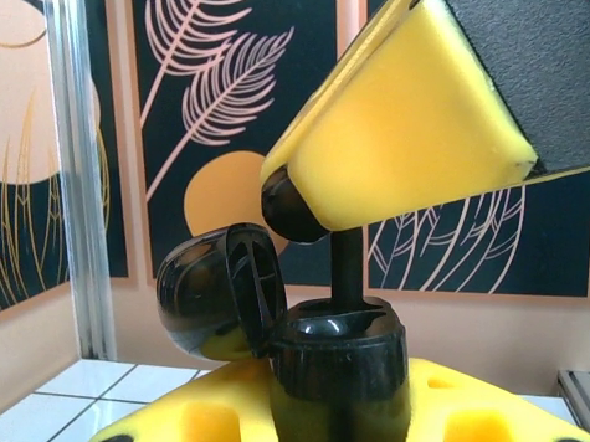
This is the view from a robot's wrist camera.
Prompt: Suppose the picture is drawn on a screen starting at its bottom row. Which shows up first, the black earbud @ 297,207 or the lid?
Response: the lid

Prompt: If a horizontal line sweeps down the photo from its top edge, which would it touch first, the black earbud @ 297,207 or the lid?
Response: the black earbud

